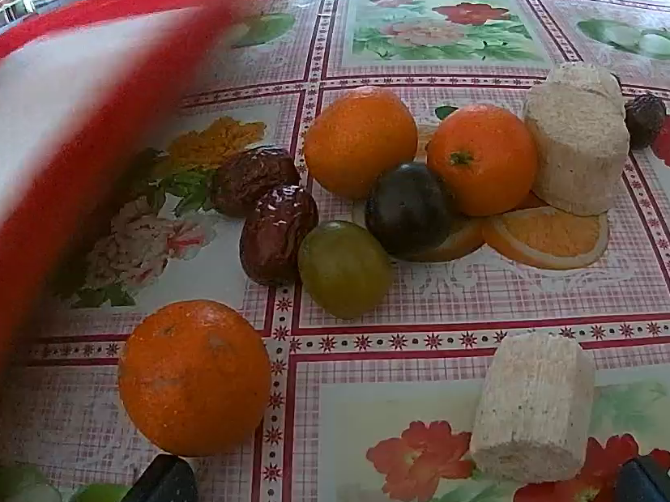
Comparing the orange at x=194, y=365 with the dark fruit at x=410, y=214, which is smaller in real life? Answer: dark fruit
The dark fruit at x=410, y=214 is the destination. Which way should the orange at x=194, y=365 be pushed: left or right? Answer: right
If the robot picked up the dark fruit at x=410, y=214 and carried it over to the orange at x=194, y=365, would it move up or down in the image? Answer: down
